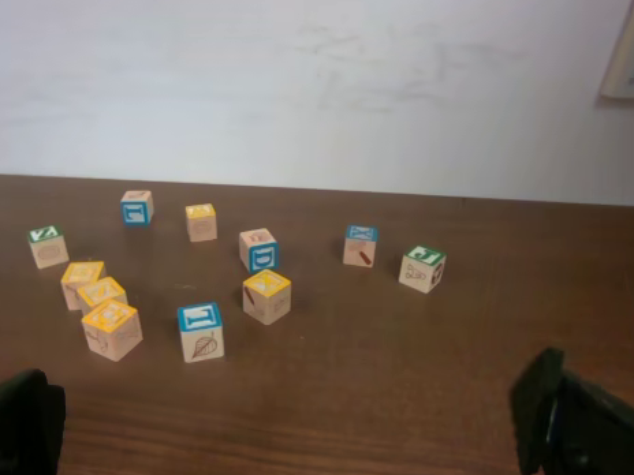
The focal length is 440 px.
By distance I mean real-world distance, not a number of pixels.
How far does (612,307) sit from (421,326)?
183 mm

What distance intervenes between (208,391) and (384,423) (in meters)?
0.121

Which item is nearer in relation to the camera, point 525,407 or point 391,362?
point 525,407

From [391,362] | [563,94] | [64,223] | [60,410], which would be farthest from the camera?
[563,94]

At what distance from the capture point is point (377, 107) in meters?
0.572

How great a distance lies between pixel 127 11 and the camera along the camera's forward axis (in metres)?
0.515

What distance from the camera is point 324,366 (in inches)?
13.15

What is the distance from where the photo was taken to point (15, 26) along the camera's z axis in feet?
1.715

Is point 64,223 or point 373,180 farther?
point 373,180

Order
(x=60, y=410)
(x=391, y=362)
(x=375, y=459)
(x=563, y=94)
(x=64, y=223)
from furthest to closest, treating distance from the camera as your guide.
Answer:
1. (x=563, y=94)
2. (x=64, y=223)
3. (x=391, y=362)
4. (x=375, y=459)
5. (x=60, y=410)

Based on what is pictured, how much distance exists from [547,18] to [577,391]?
55.6 cm

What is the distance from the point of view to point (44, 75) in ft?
1.815

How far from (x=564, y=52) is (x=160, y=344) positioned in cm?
54.1

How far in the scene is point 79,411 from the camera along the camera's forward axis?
28.0cm

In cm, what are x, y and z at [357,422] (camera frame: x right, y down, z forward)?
(2.5, 12.1, 29.3)

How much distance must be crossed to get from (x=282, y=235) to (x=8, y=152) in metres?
0.445

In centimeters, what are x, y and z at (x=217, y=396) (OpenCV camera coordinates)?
(-6.9, 11.0, 30.1)

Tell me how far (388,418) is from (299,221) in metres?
0.286

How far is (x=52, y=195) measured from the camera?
56.5 centimetres

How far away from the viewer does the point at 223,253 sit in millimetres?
465

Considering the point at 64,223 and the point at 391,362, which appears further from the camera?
the point at 64,223

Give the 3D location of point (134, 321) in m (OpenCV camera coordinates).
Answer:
(-0.139, 0.064, 0.326)

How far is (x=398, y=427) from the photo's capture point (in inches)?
11.53
